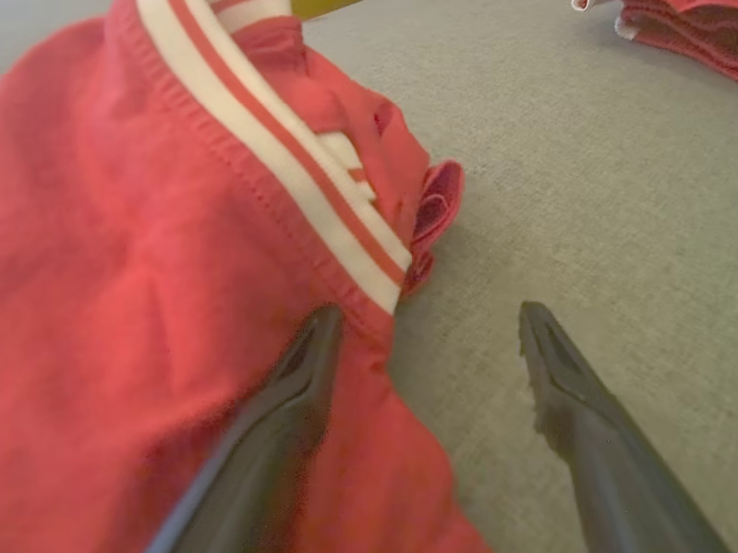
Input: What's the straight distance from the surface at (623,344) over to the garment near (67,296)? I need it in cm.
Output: 14.0cm
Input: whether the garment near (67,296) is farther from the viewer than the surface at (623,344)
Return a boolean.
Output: false
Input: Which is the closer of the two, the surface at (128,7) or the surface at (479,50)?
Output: the surface at (128,7)
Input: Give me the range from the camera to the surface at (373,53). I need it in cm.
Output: 29.6cm
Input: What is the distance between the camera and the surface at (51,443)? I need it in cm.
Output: 7.9cm
